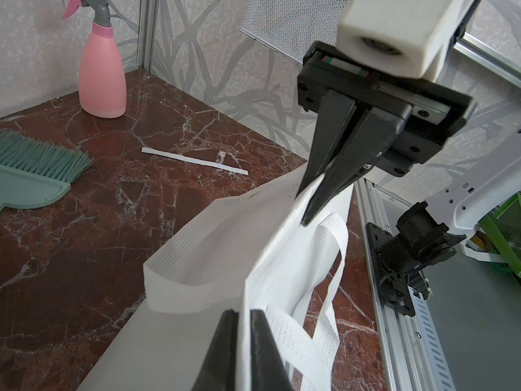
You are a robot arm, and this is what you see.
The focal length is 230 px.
Would you need to slide right to line up with the green dustpan brush at column 19, row 174?
nope
How much farther forward along the gripper's pointing direction is the white strip at column 194, row 160 than the fingertips in inches?
Roughly 16.0 in.
Is the white strip at column 194, row 160 found on the right side of the jaws from the camera's view?
nope
